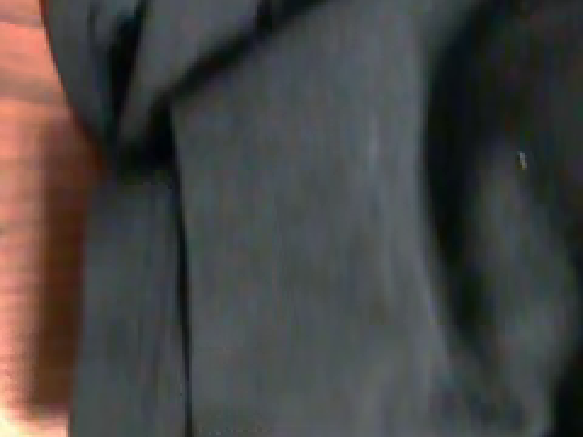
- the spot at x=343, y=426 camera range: 0.19 m
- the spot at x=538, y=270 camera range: 0.21 m
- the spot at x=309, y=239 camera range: 0.19 m
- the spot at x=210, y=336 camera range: 0.18 m
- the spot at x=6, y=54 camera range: 0.18 m
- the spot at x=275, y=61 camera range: 0.20 m
